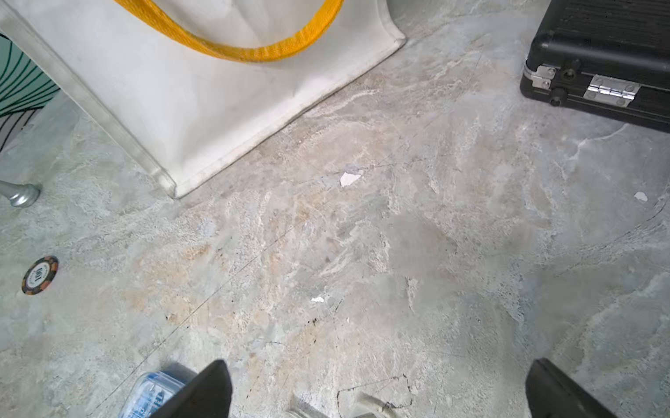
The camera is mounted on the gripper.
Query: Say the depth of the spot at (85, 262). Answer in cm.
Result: 36.2 cm
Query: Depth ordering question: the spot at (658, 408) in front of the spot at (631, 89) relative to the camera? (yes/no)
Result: yes
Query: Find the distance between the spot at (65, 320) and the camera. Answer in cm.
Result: 33.5 cm
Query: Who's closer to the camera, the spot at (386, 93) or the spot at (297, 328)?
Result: the spot at (297, 328)
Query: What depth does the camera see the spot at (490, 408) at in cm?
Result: 19.0 cm
